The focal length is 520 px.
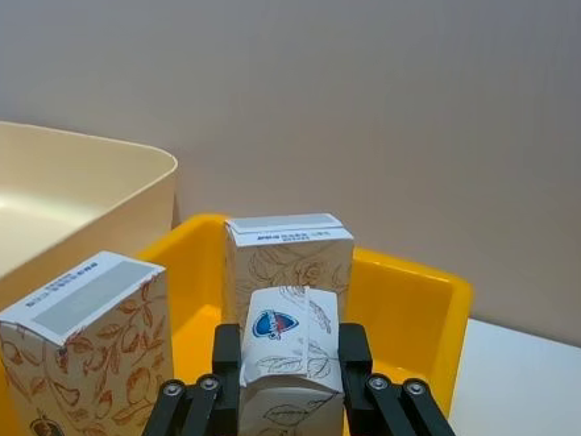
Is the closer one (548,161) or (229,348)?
(229,348)

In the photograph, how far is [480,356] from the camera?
35.2cm

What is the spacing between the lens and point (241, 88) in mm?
398

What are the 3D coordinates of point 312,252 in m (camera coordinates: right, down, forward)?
(0.011, 0.017, 0.255)

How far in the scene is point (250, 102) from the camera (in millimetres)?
400

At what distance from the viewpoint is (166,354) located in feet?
0.74

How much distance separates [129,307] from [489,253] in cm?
27.4

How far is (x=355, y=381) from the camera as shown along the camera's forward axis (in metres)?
0.16

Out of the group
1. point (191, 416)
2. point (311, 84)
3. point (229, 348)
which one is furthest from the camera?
point (311, 84)

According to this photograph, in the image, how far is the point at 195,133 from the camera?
427 mm

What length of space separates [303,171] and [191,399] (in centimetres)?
27.8

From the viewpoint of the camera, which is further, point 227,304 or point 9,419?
point 227,304

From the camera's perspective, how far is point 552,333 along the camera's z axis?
383 mm

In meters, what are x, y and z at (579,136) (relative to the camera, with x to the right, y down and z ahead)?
(0.178, -0.050, 0.332)

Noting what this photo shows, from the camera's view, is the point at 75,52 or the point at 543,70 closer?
the point at 543,70

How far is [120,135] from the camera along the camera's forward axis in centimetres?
45.6

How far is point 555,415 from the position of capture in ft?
1.01

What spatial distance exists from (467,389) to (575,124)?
176 millimetres

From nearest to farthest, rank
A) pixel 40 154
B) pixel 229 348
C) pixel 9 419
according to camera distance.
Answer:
pixel 229 348, pixel 9 419, pixel 40 154

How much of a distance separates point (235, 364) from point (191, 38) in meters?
0.31

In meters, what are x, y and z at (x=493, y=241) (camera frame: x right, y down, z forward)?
(0.143, 0.017, 0.374)

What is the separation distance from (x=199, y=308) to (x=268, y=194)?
116 millimetres
